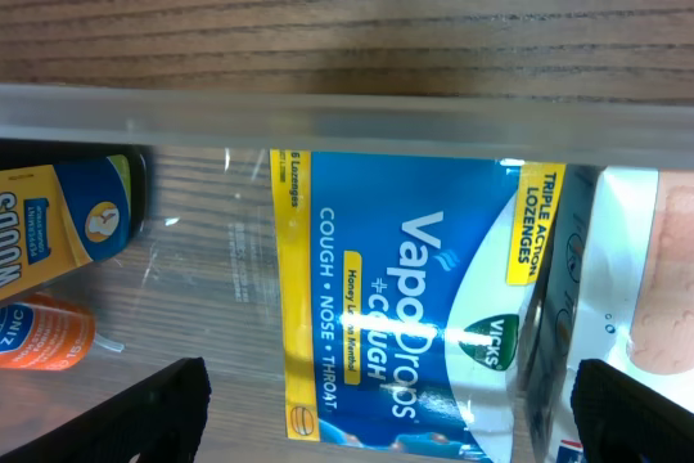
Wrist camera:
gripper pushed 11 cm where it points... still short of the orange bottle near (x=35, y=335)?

no

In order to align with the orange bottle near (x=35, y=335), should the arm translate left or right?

left

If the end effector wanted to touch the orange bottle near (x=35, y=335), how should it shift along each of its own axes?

left: 12.9 cm, down: 2.7 cm, forward: 5.0 cm

